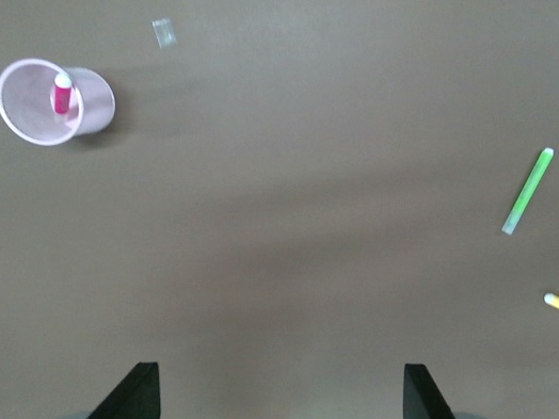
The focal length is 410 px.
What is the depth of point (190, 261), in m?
0.606
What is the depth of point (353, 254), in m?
0.614
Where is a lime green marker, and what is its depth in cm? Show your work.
Location: (544, 160)
Endpoints: (506, 233), (550, 148)
Size in pixels = sqrt((550 - 506)^2 + (233 - 148)^2) = 96 px
Physical size ≈ 13.4 cm
Depth = focal length * physical size / size in pixels = 410 * 13.4 / 96 = 57.2 cm
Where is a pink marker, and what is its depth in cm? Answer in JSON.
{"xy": [63, 83], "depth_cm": 43.4}
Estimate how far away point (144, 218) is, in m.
0.585
